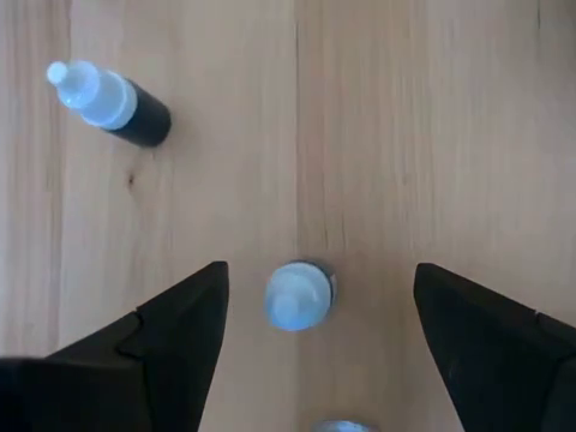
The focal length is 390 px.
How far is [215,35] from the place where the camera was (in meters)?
0.149

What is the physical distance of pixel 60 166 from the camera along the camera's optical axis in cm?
15.7

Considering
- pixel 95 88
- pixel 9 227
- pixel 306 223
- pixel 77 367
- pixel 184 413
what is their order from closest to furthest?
pixel 77 367 < pixel 184 413 < pixel 95 88 < pixel 306 223 < pixel 9 227

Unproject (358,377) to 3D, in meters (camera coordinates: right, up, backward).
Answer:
(0.024, -0.054, -0.131)

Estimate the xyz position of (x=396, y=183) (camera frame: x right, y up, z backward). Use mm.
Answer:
(37, 11, -134)

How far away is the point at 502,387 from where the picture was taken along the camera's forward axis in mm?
70

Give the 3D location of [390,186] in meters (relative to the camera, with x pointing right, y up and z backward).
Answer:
(0.035, 0.010, -0.134)

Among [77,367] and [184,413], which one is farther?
[184,413]

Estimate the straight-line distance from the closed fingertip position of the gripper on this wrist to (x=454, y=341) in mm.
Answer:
36

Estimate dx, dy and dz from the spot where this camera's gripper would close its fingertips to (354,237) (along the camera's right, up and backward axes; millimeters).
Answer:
(12, 11, -26)

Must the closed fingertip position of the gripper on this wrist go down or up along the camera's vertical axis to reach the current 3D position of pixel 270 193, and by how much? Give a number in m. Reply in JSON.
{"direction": "up", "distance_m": 0.026}

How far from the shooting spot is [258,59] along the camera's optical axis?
5.73 inches

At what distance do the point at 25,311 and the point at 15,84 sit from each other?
0.095 meters

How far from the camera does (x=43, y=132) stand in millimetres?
159

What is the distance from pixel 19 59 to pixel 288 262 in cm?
14.3

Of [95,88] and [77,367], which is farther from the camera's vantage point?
[95,88]

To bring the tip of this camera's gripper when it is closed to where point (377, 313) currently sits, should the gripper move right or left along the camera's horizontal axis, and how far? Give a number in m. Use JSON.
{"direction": "right", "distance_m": 0.019}

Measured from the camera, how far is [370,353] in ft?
0.430

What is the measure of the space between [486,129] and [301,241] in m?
0.073

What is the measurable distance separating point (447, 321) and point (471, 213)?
2.09 inches

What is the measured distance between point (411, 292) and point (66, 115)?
15.0cm

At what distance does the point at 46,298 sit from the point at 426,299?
0.142 meters

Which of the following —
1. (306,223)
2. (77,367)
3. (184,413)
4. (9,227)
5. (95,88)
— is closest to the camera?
(77,367)

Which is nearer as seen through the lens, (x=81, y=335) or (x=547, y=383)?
(x=547, y=383)

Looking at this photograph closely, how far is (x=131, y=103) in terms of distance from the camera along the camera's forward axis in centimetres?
12.4

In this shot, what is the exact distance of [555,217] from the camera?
12.4cm

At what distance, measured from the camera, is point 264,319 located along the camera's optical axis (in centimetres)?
13.8
